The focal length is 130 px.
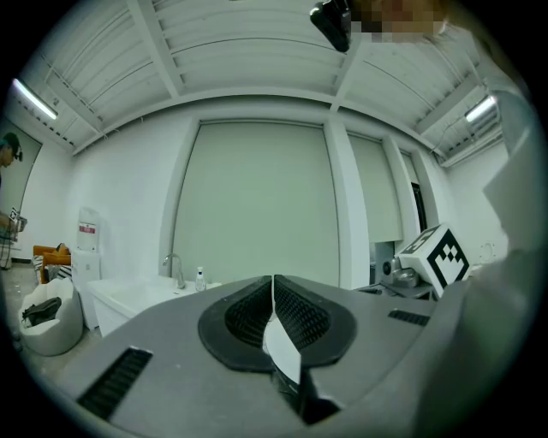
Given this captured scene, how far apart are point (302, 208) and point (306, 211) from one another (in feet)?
0.16

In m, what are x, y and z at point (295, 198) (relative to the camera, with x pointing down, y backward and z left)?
(-0.166, -1.136, -0.203)

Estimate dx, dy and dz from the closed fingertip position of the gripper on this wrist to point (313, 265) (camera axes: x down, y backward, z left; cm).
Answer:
(36.1, -90.8, -33.4)

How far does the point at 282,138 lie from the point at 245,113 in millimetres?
524

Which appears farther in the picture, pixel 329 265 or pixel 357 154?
pixel 357 154

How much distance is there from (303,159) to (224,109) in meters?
1.05

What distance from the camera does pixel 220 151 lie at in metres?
1.19

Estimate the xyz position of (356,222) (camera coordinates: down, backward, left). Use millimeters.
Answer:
(53, -967, -697)

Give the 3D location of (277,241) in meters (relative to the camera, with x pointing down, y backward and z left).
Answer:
(0.206, -1.040, -0.039)

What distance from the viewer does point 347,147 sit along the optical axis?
1143 millimetres

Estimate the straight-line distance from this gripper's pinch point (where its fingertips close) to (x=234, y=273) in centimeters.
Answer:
99.1

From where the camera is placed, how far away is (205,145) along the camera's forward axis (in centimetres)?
120.4

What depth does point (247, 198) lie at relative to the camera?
1100mm

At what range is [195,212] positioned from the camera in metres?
1.04

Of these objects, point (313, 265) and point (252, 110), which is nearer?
point (313, 265)

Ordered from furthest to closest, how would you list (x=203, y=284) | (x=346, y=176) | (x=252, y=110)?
1. (x=252, y=110)
2. (x=346, y=176)
3. (x=203, y=284)

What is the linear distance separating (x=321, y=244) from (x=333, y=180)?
65.4cm

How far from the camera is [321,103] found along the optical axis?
124.5 centimetres

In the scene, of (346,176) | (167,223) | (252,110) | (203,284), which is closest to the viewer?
(203,284)

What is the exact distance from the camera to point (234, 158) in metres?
1.18

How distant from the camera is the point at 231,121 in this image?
4.175 feet

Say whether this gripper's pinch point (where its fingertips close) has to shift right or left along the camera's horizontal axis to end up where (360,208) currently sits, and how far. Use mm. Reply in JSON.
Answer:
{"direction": "right", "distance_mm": 747}

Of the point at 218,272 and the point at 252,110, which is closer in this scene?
the point at 218,272

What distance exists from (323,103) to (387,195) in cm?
137.6

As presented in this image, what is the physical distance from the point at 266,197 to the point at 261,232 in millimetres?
309

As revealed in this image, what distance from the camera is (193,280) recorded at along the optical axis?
3.005ft

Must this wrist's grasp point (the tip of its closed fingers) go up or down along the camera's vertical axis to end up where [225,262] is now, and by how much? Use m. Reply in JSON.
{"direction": "down", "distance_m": 0.316}
